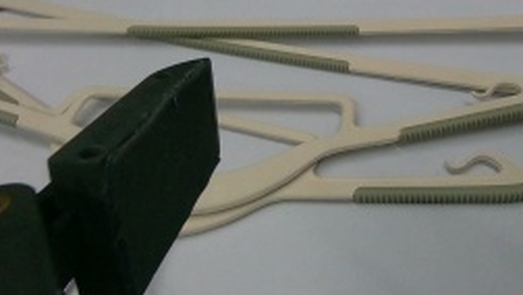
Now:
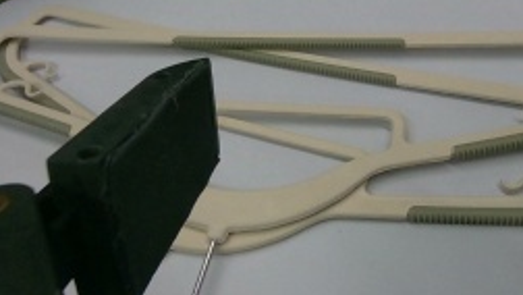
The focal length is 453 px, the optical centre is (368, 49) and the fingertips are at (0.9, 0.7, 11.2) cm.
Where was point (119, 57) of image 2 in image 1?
[72, 47]
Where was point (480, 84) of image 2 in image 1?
[430, 68]
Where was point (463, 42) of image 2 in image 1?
[416, 29]
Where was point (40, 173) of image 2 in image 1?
out of view
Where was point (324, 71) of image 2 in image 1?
[279, 58]
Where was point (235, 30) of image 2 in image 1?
[192, 19]
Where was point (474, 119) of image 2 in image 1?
[422, 102]
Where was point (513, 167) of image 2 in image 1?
[458, 147]
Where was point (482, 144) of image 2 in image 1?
[429, 126]
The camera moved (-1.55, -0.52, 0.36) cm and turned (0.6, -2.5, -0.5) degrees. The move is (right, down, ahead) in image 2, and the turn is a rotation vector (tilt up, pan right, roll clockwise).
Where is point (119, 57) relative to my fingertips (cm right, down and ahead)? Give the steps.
Same point in image 1: (72, 47)
Lens distortion: small
With the camera's turn undone = (72, 47) rotated by (-0.6, 2.5, 0.5) degrees = (99, 49)
Parallax in x = 99 - 119 = -20 px
Pixels from centre = 99 - 368 = -269 px
Depth = (focal length * move right - pixels from centre * move ahead) / parallax = (453 * (-1.55) - (-269) * 0.36) / (-20) = (-702.15 - (-96.84)) / (-20) = -605.31 / (-20) = 30.3 cm
Right of the camera ≈ -16.9 cm
Down from the camera ≈ 0.5 cm
From the fingertips = (right, down, depth) - fingertips = (-16.9, 0.5, 30.3) - (0.9, 0.7, 11.2) = (-17.8, -0.2, 19.1) cm
Between the fingers? no
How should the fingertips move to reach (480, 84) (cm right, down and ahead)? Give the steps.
Same point in image 1: (430, 68)
Lens distortion: small
With the camera's turn undone = (430, 68) rotated by (-0.6, 2.5, 0.5) degrees = (450, 74)
Parallax in x = 450 - 480 = -30 px
Pixels from centre = 450 - 368 = 82 px
Depth = (focal length * move right - pixels from centre * move ahead) / parallax = (453 * (-1.55) - 82 * 0.36) / (-30) = (-702.15 - 29.52) / (-30) = -731.67 / (-30) = 24.4 cm
Right of the camera = (x - centre x) * depth / focal length = (480 - 368) * 24.4 / 453 = 6.0 cm
Down from the camera = (y - centre y) * depth / focal length = (84 - 49) * 24.4 / 453 = 1.9 cm
From the fingertips = (right, down, depth) - fingertips = (6.0, 1.9, 24.4) - (0.9, 0.7, 11.2) = (5.1, 1.2, 13.2) cm
Between the fingers? no
